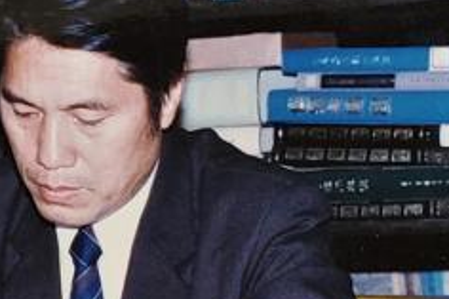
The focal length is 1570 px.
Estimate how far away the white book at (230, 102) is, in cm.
299.4
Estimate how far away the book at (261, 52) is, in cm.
300.1
